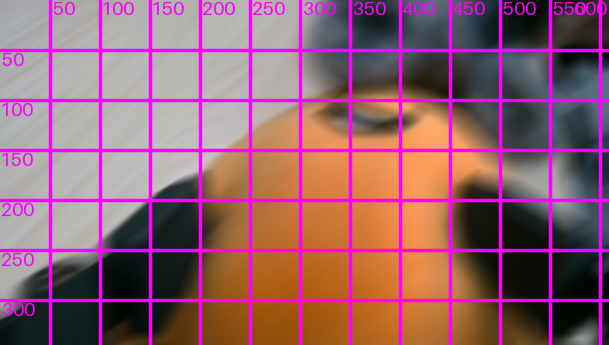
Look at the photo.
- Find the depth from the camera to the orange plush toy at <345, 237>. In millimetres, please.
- 86 mm
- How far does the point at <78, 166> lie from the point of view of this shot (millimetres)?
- 192 mm
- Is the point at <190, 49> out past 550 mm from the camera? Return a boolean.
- False
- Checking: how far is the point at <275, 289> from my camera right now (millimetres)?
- 83 mm
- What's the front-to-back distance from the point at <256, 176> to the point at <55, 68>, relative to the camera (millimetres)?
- 145 mm
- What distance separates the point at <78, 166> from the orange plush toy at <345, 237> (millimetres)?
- 187 mm
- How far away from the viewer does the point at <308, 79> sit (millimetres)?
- 247 mm
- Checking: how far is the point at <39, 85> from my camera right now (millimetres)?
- 233 mm
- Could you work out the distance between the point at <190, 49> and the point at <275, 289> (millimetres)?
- 245 mm
